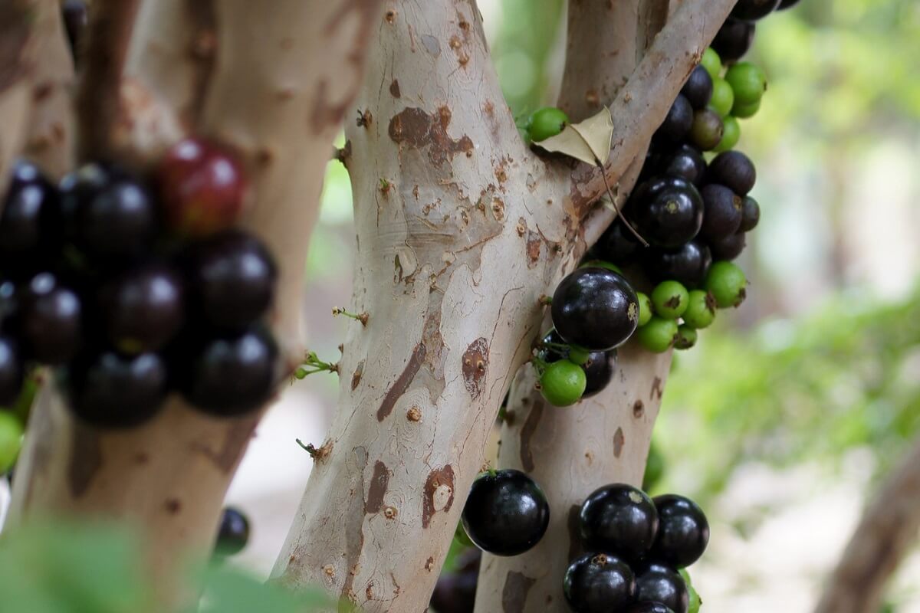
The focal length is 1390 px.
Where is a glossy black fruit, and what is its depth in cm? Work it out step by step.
Location: (116, 388)
Edge pixels: (67, 391), (167, 385)
Size in pixels = √((167 − 67)² + (391 − 385)²) = 100 px
Real size ≈ 2.4 cm
Depth = focal length × real size ÷ size in pixels = 1390 × 2.4 ÷ 100 = 33.4 cm
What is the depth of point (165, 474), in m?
0.35
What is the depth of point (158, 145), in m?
0.34
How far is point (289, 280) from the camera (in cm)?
35.4
